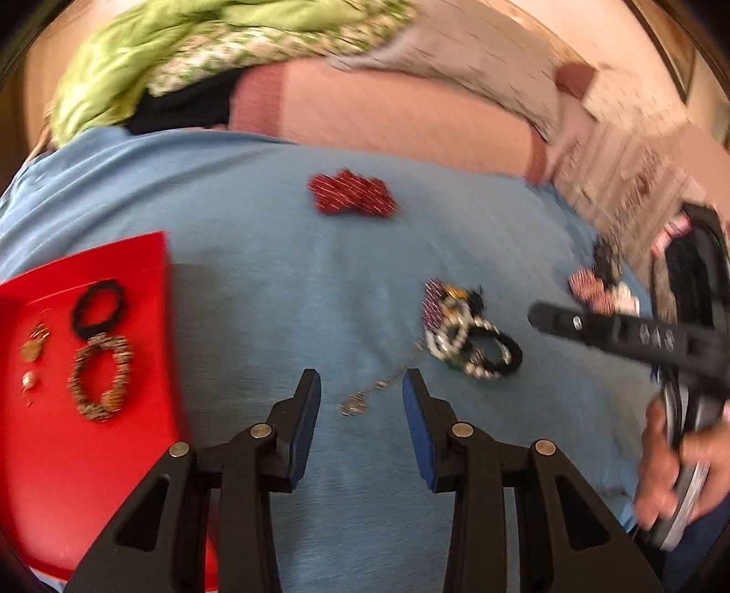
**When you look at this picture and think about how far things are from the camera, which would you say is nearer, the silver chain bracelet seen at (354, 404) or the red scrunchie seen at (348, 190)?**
The silver chain bracelet, I think.

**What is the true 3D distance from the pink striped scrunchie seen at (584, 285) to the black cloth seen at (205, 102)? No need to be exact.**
Close to 745 mm.

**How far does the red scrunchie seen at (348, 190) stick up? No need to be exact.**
I'd say 33 mm.

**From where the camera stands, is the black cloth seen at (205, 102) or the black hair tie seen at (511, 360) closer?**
The black hair tie is the nearer one.

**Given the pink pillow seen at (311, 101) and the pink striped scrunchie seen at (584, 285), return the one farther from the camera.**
The pink pillow lies farther out.

